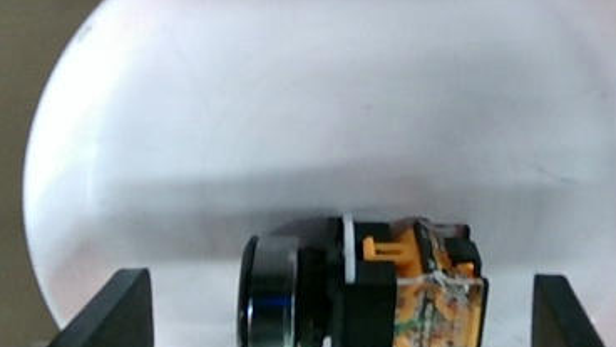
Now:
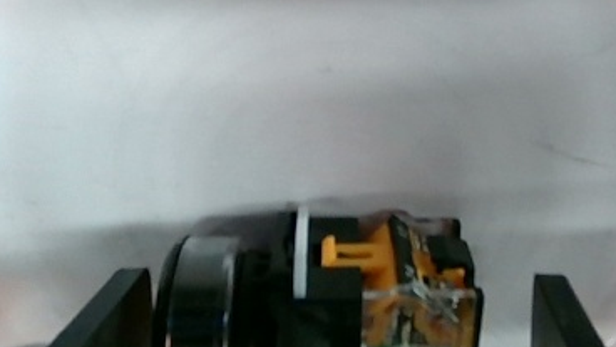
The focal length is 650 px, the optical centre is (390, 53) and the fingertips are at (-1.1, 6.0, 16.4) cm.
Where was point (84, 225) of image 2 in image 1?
[171, 224]
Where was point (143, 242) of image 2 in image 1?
[218, 238]
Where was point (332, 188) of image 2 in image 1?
[369, 198]
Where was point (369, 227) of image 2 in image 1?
[398, 230]
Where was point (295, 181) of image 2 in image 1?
[341, 192]
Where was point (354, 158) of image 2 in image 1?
[386, 174]
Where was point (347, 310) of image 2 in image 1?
[384, 293]
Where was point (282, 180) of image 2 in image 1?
[330, 191]
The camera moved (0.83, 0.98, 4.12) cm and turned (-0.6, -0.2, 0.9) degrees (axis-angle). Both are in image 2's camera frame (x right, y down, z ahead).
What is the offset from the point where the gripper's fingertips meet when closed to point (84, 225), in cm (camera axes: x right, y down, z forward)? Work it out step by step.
Same point in image 1: (171, 224)
Lens distortion: small
Without the rotation = (171, 224) rotated by (0.6, 0.2, -0.9) degrees = (177, 220)
Disparity in x = 177 - 84 = 93 px
Pixels from centre = 177 - 390 = -213 px
Depth = (focal length × move right - pixels from centre × move ahead) / disparity = (650 × 0.83 - (-213) × 4.12) / 93 = (539.5 - (-877.56)) / 93 = 1417.06 / 93 = 15.2 cm
Right of the camera = (x - centre x) × depth / focal length = (84 - 390) × 15.2 / 650 = -7.2 cm
Down from the camera = (y - centre y) × depth / focal length = (225 - 53) × 15.2 / 650 = 4.0 cm
From the fingertips = (right, down, depth) - fingertips = (-7.2, 4.0, 15.2) - (-1.1, 6.0, 16.4) = (-6.1, -2.0, -1.2) cm
If I closed now, would that point be between the fingertips? no
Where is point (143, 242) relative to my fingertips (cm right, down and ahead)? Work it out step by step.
Same point in image 1: (218, 238)
Lens distortion: small
Without the rotation = (218, 238) rotated by (0.6, 0.2, -0.9) degrees = (224, 233)
Disparity in x = 224 - 143 = 81 px
Pixels from centre = 224 - 390 = -166 px
Depth = (focal length × move right - pixels from centre × move ahead) / disparity = (650 × 0.83 - (-166) × 4.12) / 81 = (539.5 - (-683.92)) / 81 = 1223.42 / 81 = 15.1 cm
Right of the camera = (x - centre x) × depth / focal length = (143 - 390) × 15.1 / 650 = -5.7 cm
Down from the camera = (y - centre y) × depth / focal length = (242 - 53) × 15.1 / 650 = 4.4 cm
From the fingertips = (right, down, depth) - fingertips = (-5.7, 4.4, 15.1) - (-1.1, 6.0, 16.4) = (-4.6, -1.6, -1.3) cm
If I closed now, would that point be between the fingertips? maybe
